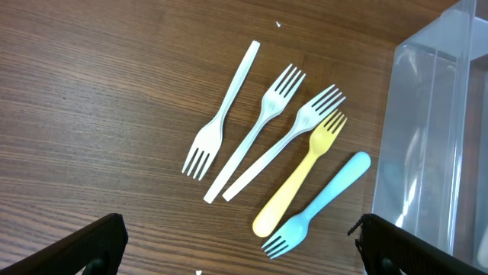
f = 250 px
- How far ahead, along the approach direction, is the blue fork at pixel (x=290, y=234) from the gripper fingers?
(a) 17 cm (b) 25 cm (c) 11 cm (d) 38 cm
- c
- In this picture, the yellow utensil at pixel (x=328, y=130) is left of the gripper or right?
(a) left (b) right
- b
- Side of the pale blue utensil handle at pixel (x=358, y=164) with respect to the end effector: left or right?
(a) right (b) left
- a
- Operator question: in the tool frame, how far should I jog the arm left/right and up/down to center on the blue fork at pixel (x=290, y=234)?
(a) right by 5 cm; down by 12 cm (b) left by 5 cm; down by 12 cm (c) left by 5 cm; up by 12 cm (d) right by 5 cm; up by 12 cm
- a
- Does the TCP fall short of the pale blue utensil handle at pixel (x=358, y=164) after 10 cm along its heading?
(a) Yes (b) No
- a
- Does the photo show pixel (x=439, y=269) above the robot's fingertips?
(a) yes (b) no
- b
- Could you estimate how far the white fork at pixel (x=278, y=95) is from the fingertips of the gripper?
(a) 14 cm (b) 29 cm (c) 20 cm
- c
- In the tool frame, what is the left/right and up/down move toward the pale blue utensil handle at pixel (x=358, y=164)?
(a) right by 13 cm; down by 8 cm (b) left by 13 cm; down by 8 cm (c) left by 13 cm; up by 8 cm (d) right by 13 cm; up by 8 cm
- a
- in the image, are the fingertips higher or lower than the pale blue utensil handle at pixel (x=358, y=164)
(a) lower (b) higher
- a
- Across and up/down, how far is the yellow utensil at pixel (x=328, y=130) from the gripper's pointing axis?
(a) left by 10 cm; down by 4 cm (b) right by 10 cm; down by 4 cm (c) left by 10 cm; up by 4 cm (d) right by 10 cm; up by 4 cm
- b
